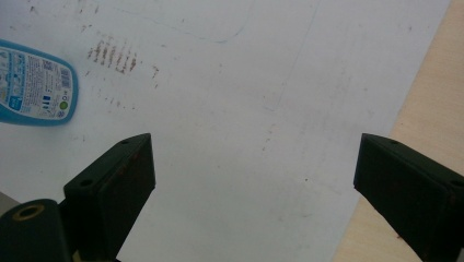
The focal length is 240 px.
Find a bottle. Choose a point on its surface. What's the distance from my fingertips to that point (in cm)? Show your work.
Where the fingertips would meet: pixel (250, 144), depth ~ 11.2 cm
Bottle: pixel (39, 90), depth ~ 26.6 cm
Ahead = object depth - fingertip depth = 26.6 - 11.2 = 15.4 cm
Right of the fingertips ~ -22.5 cm
Down from the fingertips ~ -5.3 cm
Distance = sqrt(ahead**2 + right**2 + down**2) = sqrt(15.4**2 + (-22.5)**2 + (-5.3)**2) = 27.8 cm
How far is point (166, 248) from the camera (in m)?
0.294
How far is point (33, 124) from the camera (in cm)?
27.9
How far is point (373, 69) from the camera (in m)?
0.258
